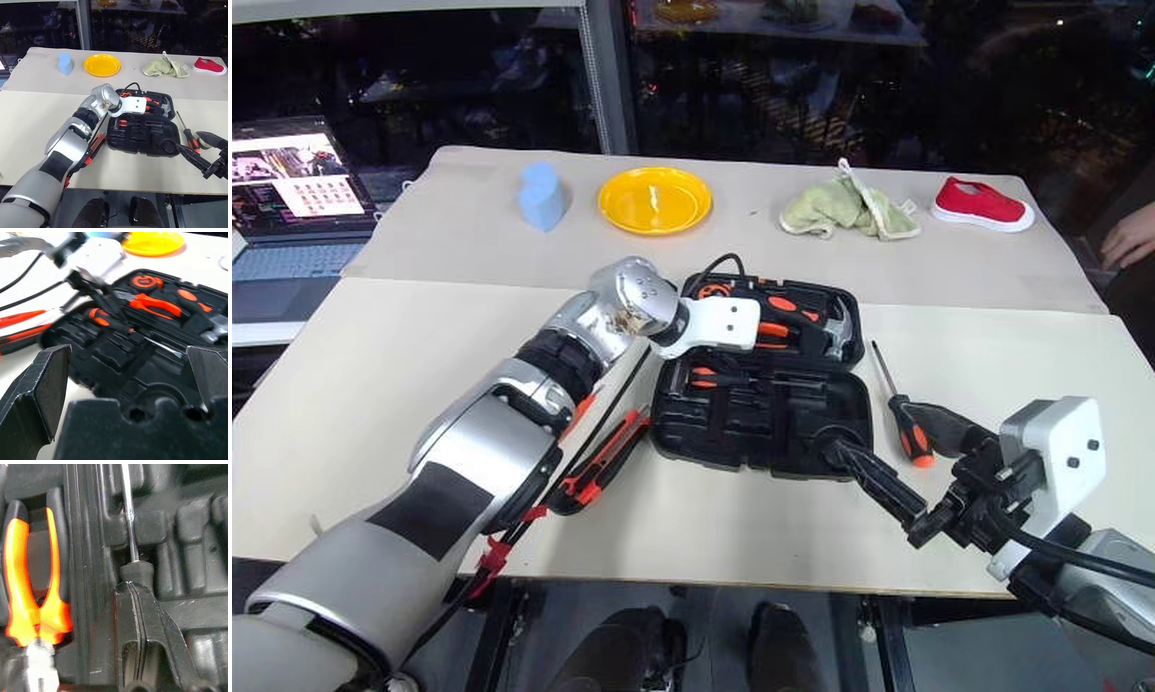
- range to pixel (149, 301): 33.0 centimeters
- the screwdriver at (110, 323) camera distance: 30.1 centimeters
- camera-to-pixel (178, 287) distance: 35.6 centimeters
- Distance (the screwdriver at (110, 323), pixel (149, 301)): 8.4 centimeters
